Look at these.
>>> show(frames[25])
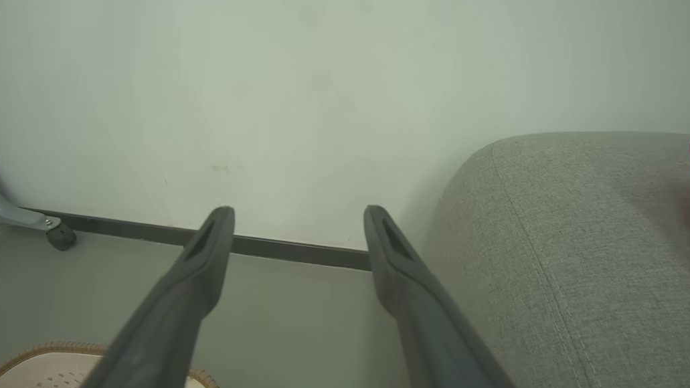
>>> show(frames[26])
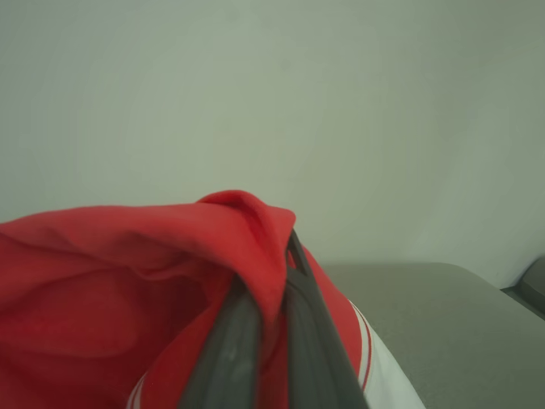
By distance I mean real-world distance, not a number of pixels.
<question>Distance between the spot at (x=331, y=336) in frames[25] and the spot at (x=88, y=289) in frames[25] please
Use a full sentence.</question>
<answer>The estimated distance from the spot at (x=88, y=289) in frames[25] to the spot at (x=331, y=336) in frames[25] is 49.0 centimeters.</answer>
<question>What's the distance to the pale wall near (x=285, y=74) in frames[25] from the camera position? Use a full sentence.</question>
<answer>The camera sees the pale wall near (x=285, y=74) in frames[25] at a depth of 46.1 centimeters.</answer>
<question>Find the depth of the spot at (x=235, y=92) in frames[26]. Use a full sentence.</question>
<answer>The z-distance from the camera to the spot at (x=235, y=92) in frames[26] is 35.8 centimeters.</answer>
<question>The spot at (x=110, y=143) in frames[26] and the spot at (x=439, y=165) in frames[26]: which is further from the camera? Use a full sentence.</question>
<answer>Of the spot at (x=110, y=143) in frames[26] and the spot at (x=439, y=165) in frames[26], the more remote from the camera is the spot at (x=439, y=165) in frames[26].</answer>
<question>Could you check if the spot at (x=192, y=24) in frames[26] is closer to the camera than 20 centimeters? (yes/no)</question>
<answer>no</answer>
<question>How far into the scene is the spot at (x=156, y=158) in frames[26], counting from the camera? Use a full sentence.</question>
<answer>The spot at (x=156, y=158) in frames[26] has a depth from the camera of 36.2 centimeters.</answer>
